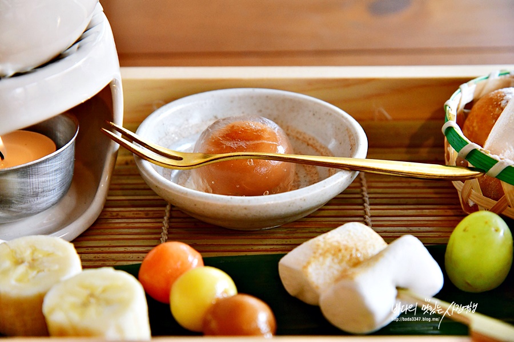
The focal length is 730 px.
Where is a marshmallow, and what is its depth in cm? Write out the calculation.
Location: (381, 286)
Edge pixels: (327, 319), (431, 256)
Size in the image = sqrt((431 - 327)^2 + (319 - 256)^2) = 122 px
Real size ≈ 3.7 cm
Depth = focal length * real size / size in the image = 730 * 3.7 / 122 = 22.1 cm
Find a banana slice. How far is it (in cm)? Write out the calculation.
Location: (97, 306)
Edge pixels: (43, 305), (147, 307)
Size in the image = sqrt((147 - 43)^2 + (307 - 305)^2) = 104 px
Real size ≈ 3.0 cm
Depth = focal length * real size / size in the image = 730 * 3.0 / 104 = 21.1 cm
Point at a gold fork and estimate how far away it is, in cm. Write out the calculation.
Location: (318, 161)
Edge pixels: (101, 130), (481, 172)
Size in the image = sqrt((481 - 101)^2 + (172 - 130)^2) = 382 px
Real size ≈ 14.4 cm
Depth = focal length * real size / size in the image = 730 * 14.4 / 382 = 27.5 cm
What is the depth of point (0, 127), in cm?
23.5
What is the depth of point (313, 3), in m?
0.365
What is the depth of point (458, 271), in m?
0.240
